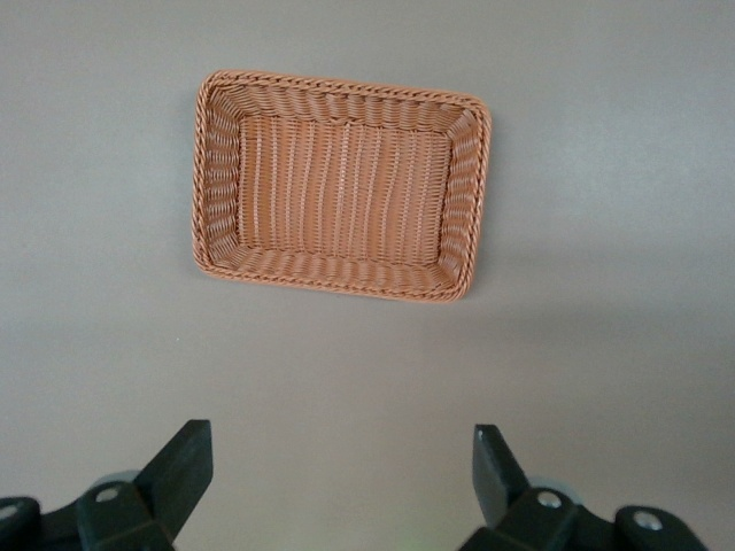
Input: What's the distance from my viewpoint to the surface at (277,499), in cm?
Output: 66.6 centimetres
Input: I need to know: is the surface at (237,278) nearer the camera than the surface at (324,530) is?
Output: yes
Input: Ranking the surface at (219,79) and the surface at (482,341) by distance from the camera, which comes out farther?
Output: the surface at (482,341)
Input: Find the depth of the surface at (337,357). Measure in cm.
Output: 62.7 centimetres
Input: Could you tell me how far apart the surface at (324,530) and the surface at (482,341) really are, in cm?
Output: 37.7 centimetres
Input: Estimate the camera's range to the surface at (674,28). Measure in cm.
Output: 54.5 centimetres
